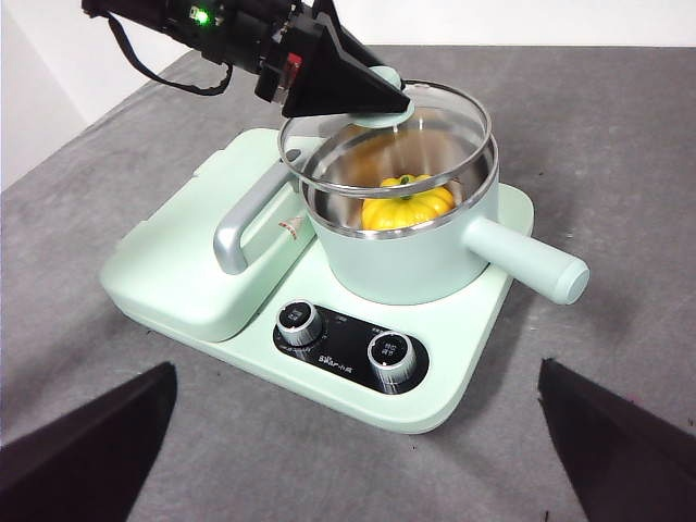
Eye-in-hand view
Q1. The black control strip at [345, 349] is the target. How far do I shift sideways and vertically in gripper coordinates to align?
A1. 9 mm to the left / 129 mm down

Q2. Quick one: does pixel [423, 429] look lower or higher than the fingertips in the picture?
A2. lower

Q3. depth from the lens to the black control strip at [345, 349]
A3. 378 mm

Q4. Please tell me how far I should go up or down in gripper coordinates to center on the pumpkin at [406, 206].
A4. 31 mm down

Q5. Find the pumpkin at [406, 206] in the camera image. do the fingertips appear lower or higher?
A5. lower

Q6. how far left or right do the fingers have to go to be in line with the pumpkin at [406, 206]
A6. 40 mm to the right

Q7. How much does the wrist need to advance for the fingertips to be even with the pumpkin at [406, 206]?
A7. 282 mm

